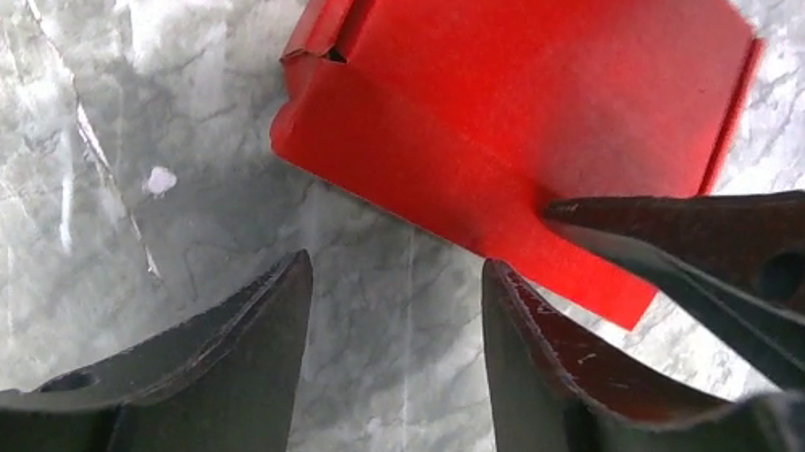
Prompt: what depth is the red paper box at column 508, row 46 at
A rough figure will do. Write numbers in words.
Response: fifteen centimetres

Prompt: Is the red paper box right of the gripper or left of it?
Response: right

